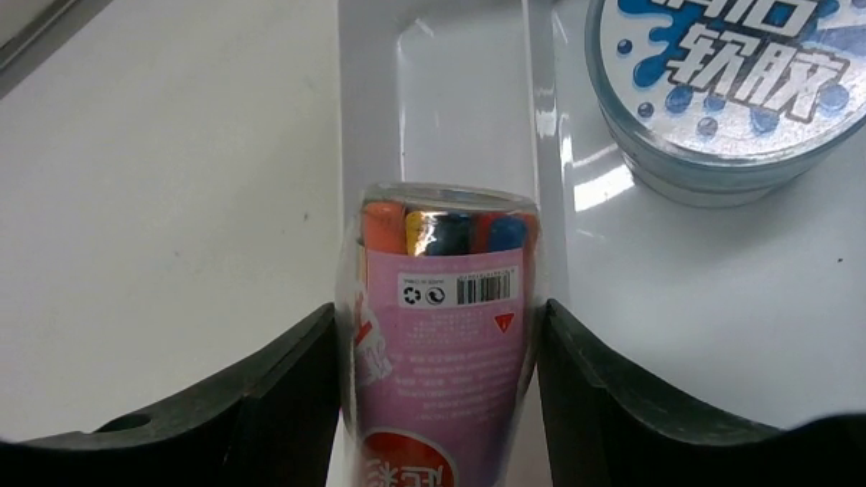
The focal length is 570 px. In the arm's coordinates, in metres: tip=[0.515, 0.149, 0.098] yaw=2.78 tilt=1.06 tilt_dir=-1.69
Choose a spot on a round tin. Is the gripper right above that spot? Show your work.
Round tin: pixel (754, 35)
Where the gripper would land: (442, 313)
Offset right in the image ≈ 0.077 m
Offset up in the image ≈ 0.054 m
Image right, in the arm's axes = (cos(yaw), sin(yaw)) = (cos(2.78), sin(2.78)) = (-0.935, 0.354)
Image up, in the arm's axes = (-sin(yaw), cos(yaw)) = (-0.354, -0.935)
Move = offset right · image right + offset up · image up = 0.077 · (-0.935, 0.354) + 0.054 · (-0.354, -0.935) = (-0.091, -0.023) m
New position = tip + move = (0.515, 0.149) + (-0.091, -0.023) = (0.424, 0.126) m
Distance to move = √((-0.091)² + (-0.023)²) = 0.094 m
Lined up (within 0.02 m)? 0.094 ≥ 0.02, so no
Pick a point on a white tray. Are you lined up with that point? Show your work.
White tray: pixel (431, 49)
Where the gripper would land: (442, 313)
Offset right in the image ≈ -0.026 m
Offset up in the image ≈ 0.100 m
Image right, in the arm's axes = (cos(yaw), sin(yaw)) = (cos(2.78), sin(2.78)) = (-0.935, 0.354)
Image up, in the arm's axes = (-sin(yaw), cos(yaw)) = (-0.354, -0.935)
Move = offset right · image right + offset up · image up = -0.026 · (-0.935, 0.354) + 0.100 · (-0.354, -0.935) = (-0.011, -0.103) m
New position = tip + move = (0.515, 0.149) + (-0.011, -0.103) = (0.504, 0.046) m
Distance to move = √((-0.011)² + (-0.103)²) = 0.104 m
Lined up (within 0.02 m)? 0.104 ≥ 0.02, so no
